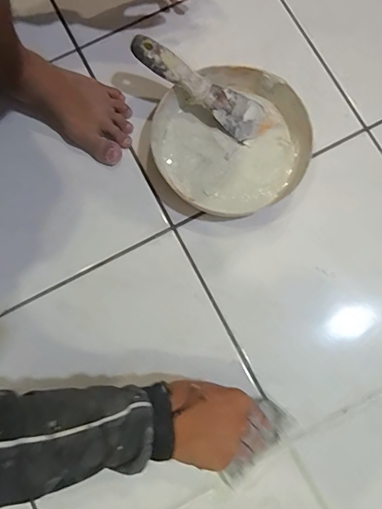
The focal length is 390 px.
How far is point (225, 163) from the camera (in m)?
0.493
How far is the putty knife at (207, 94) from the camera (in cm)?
50.4
